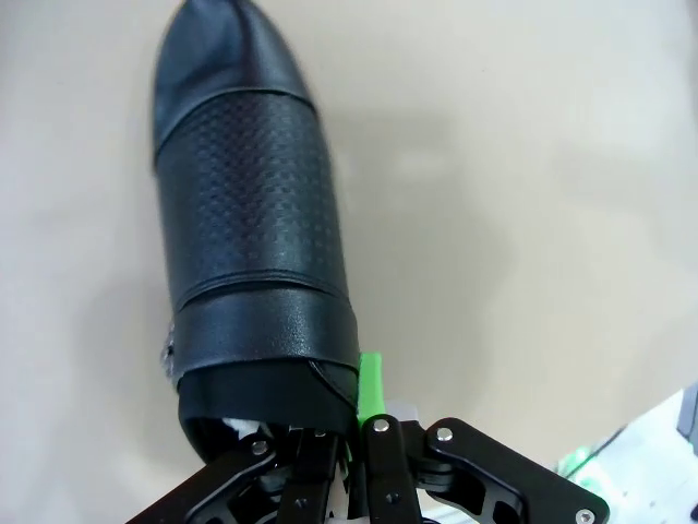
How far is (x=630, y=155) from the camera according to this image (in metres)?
0.21

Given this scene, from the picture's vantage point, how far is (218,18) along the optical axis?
144mm

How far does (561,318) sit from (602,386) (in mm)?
84

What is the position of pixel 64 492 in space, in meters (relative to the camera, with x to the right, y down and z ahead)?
(-0.247, 0.192, 0.234)

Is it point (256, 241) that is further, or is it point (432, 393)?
point (432, 393)

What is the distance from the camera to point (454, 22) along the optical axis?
0.599 ft

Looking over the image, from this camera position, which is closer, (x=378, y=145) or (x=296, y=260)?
(x=296, y=260)

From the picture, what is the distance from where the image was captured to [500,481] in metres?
0.08

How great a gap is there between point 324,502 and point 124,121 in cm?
20.3

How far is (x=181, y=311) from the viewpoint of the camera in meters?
0.13

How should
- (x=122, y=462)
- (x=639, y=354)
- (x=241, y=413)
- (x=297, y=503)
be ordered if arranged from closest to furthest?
(x=297, y=503) < (x=241, y=413) < (x=122, y=462) < (x=639, y=354)

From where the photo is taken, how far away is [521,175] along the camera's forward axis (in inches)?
8.16

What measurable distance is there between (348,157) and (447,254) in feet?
0.25

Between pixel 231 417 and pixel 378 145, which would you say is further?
pixel 378 145

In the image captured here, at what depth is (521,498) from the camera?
0.239 feet

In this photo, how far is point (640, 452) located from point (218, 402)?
1.697 feet

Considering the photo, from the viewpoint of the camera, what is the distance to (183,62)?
14.5 centimetres

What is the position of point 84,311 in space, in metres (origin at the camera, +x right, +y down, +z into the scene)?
(-0.163, 0.026, 0.201)

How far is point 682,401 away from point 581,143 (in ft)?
1.66

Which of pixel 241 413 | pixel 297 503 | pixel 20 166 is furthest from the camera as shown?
pixel 20 166

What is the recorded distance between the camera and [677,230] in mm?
229

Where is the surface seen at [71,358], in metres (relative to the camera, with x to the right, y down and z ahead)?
(-0.183, 0.059, 0.208)

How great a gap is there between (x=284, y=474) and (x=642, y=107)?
293 mm
